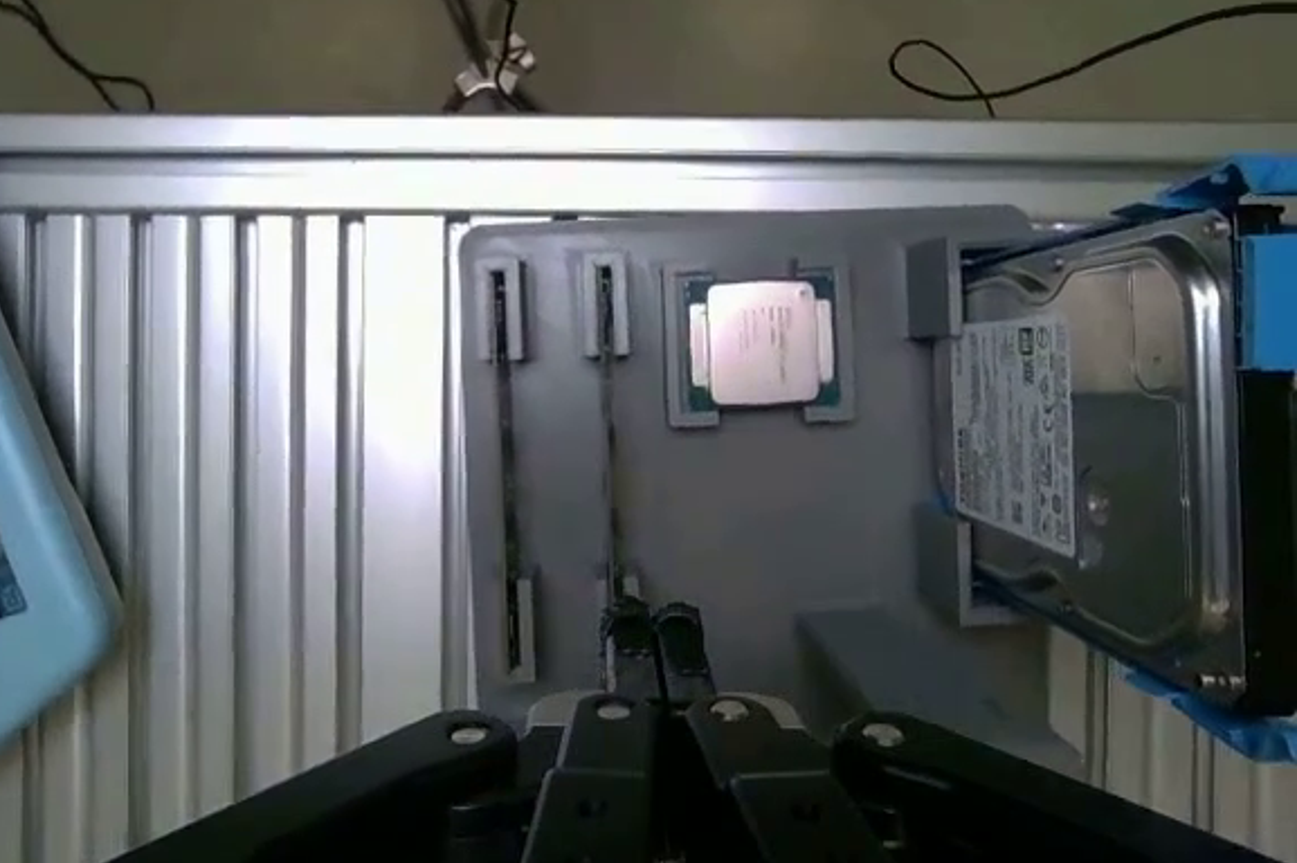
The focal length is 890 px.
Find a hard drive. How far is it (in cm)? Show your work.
Pixel: (1113, 459)
Edges: (1110, 229), (1122, 656)
Span in pixels = √((1122 - 1110)² + (656 - 229)²) = 427 px
Real span ≈ 9.9 cm
Distance = focal length · real span / span in pixels = 890 · 9.9 / 427 = 20.6 cm
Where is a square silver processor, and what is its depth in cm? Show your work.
Pixel: (760, 340)
Edges: (691, 343), (832, 343)
Span in pixels = 832 - 691 = 141 px
Real span ≈ 4.9 cm
Distance = focal length · real span / span in pixels = 890 · 4.9 / 141 = 30.9 cm
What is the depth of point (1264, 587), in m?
0.17
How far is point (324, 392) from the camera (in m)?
0.33
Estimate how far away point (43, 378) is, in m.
0.33
